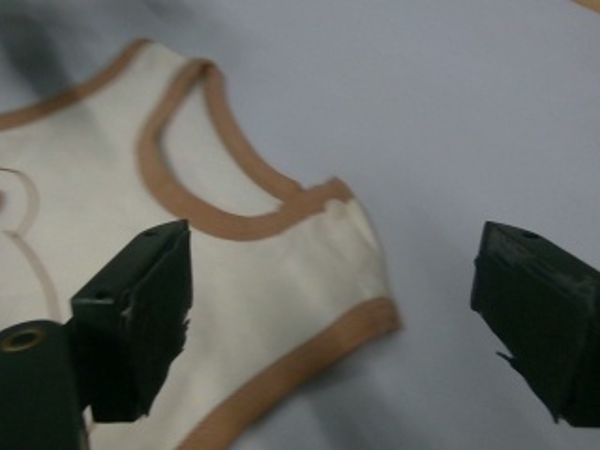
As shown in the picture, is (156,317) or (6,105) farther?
(6,105)

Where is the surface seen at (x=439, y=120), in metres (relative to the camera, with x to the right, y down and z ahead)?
(0.069, -0.052, 0.203)

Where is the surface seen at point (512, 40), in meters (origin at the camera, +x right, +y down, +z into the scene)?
(0.121, -0.106, 0.234)

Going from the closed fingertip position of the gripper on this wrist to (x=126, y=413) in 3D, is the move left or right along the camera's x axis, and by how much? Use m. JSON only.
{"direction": "left", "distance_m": 0.035}

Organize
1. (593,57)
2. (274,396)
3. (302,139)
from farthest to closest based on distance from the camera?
(593,57) → (302,139) → (274,396)

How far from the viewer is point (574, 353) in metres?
0.07

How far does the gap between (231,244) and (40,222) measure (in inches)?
3.58

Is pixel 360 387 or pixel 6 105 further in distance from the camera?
pixel 6 105

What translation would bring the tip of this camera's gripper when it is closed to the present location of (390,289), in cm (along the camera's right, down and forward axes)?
(2.8, 1.9, 4.6)

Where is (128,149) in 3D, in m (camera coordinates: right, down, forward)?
(-0.087, -0.038, 0.203)

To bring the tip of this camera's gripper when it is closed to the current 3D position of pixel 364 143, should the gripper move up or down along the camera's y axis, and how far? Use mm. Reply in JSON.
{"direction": "up", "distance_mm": 46}

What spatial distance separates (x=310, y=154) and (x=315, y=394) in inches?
4.24

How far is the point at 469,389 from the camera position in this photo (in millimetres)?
139

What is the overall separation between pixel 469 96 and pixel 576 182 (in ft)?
0.22

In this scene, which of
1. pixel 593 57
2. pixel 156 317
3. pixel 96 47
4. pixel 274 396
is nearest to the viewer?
pixel 156 317

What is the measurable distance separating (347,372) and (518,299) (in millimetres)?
75

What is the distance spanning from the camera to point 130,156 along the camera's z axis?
201 mm

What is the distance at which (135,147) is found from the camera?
20.4cm

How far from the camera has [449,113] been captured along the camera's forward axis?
0.675 feet

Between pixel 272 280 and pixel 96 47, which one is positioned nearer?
pixel 272 280

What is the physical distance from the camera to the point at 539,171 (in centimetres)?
18.4

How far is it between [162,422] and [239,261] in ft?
0.21

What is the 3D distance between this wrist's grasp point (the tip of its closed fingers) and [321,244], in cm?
5.7

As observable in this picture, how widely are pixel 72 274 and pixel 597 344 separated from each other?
176 mm

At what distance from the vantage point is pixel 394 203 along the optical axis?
17.9cm

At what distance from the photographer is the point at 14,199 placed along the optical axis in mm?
191

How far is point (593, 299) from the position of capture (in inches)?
2.57
